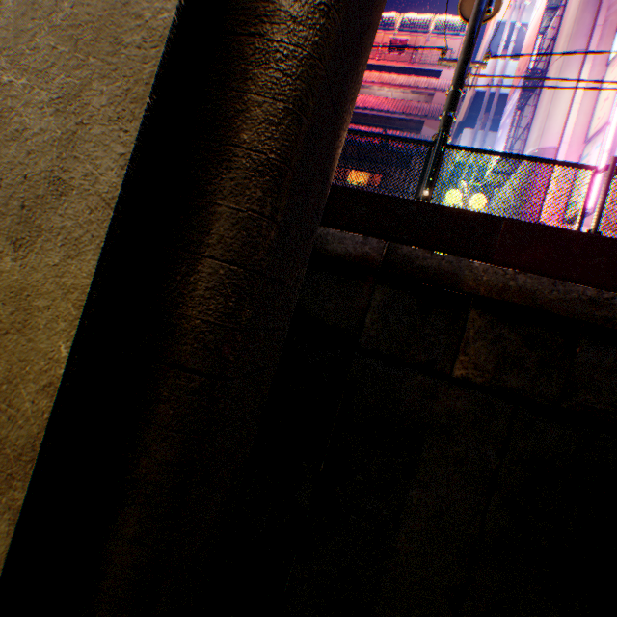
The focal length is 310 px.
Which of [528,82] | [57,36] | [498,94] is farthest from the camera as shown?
[498,94]

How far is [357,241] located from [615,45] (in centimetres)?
1782

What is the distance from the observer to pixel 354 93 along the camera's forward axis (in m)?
3.17

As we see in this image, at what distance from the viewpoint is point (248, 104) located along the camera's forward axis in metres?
2.17

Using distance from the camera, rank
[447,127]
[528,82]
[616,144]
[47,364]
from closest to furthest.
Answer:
[47,364], [447,127], [616,144], [528,82]

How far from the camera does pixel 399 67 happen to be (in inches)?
814

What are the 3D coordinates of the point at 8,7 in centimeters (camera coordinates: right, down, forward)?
(-216, -216, 221)

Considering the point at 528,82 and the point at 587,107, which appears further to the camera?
the point at 528,82

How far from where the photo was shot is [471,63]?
6820 millimetres

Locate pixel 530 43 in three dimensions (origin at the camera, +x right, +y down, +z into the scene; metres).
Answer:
(11.40, -13.58, 15.83)

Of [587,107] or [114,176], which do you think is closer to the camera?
[114,176]

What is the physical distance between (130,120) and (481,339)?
13.3 feet

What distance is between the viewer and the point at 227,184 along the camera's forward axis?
85.0 inches

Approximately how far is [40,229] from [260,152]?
4.97ft

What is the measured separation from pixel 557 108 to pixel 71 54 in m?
18.5

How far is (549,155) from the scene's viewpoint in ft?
44.3

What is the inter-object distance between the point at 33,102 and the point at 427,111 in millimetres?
18915

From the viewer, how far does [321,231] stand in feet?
13.8

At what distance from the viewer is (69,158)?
1979mm

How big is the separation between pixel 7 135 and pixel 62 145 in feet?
1.64

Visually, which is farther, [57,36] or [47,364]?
[57,36]

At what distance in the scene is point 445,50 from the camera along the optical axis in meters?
6.95

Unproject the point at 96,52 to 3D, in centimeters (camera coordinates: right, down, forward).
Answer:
(-137, -166, 200)
